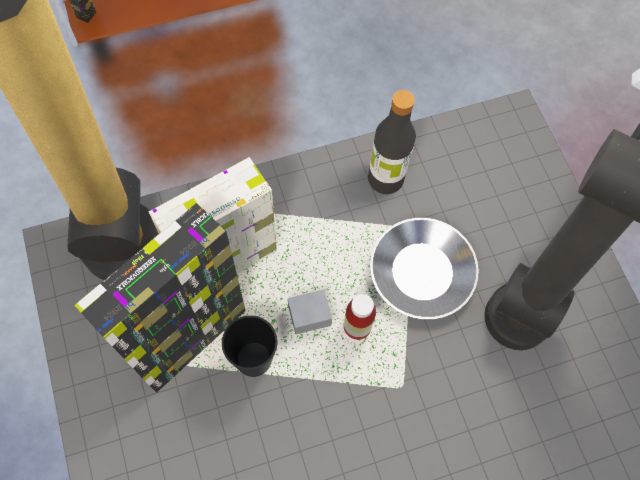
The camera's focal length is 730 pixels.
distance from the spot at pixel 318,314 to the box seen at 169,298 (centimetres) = 29.1
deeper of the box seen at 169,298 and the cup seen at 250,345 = cup
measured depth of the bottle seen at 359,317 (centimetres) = 102.3
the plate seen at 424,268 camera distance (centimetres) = 114.6
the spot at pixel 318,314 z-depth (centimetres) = 107.9
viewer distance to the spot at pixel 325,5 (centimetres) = 234.5
